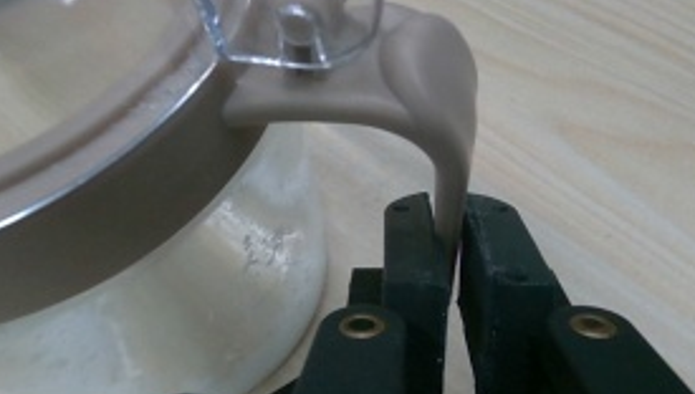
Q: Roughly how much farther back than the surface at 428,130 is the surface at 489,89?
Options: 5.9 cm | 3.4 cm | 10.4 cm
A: 10.4 cm
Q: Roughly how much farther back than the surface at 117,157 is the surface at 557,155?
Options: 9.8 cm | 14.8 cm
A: 9.8 cm
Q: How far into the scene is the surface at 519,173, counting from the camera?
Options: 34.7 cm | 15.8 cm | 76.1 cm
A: 15.8 cm
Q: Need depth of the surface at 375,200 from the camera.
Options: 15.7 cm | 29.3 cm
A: 15.7 cm
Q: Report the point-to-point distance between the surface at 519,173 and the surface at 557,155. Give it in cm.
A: 1.4 cm
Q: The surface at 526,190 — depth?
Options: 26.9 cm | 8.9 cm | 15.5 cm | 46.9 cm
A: 15.5 cm
